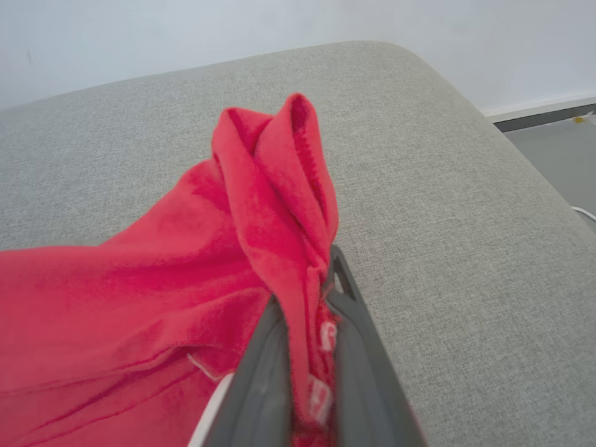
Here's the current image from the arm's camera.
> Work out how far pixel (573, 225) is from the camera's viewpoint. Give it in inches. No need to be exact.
7
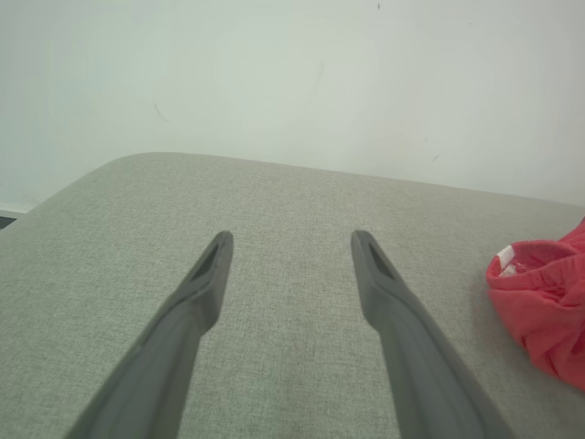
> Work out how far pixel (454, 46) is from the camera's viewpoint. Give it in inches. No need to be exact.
20
